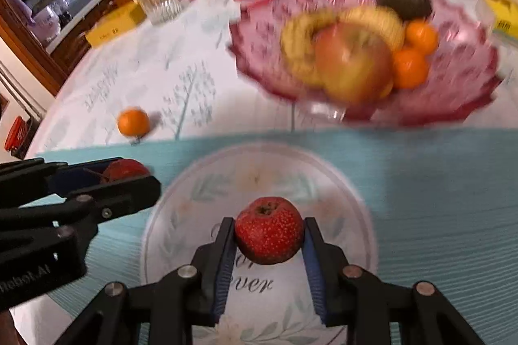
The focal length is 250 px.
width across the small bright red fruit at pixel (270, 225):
3.1 centimetres
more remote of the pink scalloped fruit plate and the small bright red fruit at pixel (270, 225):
The pink scalloped fruit plate
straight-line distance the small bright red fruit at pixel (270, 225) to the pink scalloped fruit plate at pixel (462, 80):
21.4 centimetres
